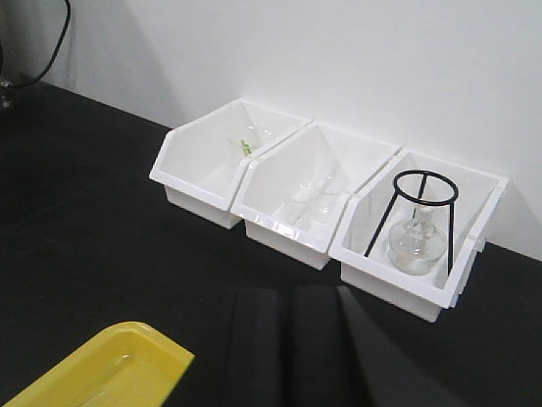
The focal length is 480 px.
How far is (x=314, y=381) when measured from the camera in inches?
3.29

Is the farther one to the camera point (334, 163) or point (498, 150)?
point (334, 163)

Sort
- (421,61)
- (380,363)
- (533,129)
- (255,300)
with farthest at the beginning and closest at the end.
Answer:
1. (421,61)
2. (533,129)
3. (255,300)
4. (380,363)

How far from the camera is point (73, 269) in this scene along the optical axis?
667 mm

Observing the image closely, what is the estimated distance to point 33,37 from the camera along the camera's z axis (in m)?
1.169

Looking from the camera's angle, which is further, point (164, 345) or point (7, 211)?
point (7, 211)

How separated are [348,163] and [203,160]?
0.814 feet

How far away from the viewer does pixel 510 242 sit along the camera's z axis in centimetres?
72.6

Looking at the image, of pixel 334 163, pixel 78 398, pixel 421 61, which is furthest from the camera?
pixel 334 163

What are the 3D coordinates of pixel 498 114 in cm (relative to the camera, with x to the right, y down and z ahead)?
(30.7, -12.1, 65.1)

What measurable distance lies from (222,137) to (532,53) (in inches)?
19.35

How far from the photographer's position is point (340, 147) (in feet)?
2.641

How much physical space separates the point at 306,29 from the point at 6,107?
728mm

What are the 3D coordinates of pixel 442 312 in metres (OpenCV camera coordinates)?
(0.219, 0.139, 0.619)

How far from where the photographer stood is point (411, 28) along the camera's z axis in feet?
2.178

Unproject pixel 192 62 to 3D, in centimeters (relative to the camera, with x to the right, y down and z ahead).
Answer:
(-14.8, -26.8, 92.2)

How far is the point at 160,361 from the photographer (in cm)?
53.0

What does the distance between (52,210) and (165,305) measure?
292 millimetres

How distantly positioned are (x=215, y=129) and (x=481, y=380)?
54.8 cm

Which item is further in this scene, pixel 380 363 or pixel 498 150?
pixel 498 150

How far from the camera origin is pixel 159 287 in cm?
64.1

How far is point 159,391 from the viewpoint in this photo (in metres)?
0.517

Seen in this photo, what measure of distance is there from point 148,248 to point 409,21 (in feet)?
1.594
